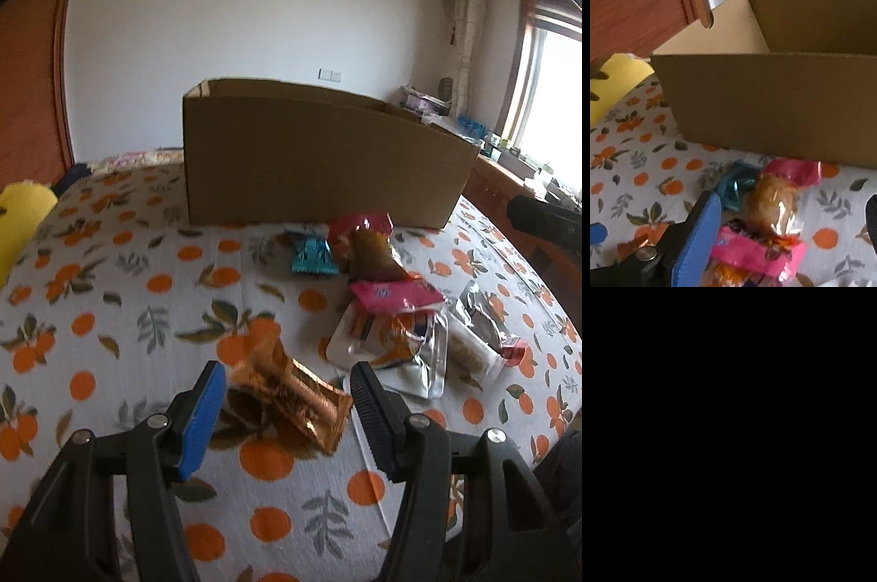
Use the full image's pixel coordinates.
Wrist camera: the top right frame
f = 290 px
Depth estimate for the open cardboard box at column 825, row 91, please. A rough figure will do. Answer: 22 centimetres
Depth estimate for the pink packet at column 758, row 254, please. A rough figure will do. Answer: 20 centimetres
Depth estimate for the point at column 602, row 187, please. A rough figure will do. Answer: 34 centimetres
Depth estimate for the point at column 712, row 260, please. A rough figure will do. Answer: 22 centimetres
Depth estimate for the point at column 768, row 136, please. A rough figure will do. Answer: 29 centimetres
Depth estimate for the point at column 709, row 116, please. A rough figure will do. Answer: 31 centimetres
